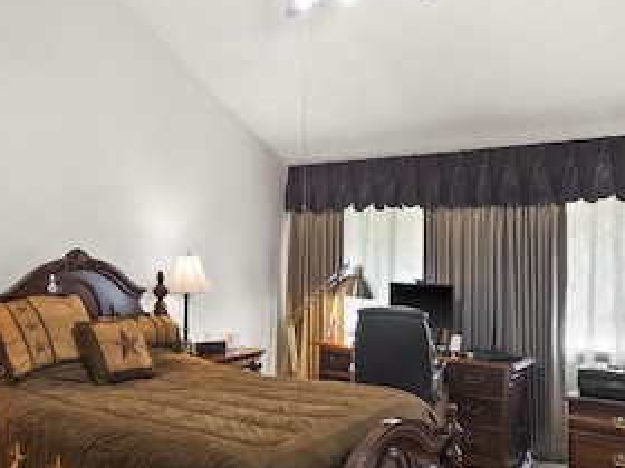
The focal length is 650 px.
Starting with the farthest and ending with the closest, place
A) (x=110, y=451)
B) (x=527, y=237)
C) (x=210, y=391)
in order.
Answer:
(x=527, y=237)
(x=210, y=391)
(x=110, y=451)

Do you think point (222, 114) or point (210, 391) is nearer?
point (210, 391)

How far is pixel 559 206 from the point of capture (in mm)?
4643

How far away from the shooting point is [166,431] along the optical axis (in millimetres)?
2368

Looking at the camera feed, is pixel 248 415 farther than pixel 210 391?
No

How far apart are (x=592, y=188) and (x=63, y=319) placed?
11.3 feet

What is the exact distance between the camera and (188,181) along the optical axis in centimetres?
482

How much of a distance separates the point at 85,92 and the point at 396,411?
2.74 metres

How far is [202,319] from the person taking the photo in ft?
16.3

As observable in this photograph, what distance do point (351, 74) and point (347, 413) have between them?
256 cm

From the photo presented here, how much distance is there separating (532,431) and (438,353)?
827 mm

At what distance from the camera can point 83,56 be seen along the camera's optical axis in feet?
13.2

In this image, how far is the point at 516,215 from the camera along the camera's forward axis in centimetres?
479

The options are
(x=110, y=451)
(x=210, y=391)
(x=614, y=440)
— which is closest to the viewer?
(x=110, y=451)

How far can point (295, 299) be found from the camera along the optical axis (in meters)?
5.78

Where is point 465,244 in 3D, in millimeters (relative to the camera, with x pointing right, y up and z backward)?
(1129, -88, -4977)

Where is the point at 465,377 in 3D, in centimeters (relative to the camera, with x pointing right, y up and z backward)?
(101, -97, -438)

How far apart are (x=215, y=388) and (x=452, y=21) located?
2.41 m

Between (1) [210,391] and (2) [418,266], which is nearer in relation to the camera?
(1) [210,391]

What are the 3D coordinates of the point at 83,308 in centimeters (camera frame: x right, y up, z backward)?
(-133, -44, -361)

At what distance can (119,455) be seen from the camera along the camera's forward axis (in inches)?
91.8

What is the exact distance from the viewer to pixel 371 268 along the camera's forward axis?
5.49 metres

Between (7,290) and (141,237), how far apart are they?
3.68 feet
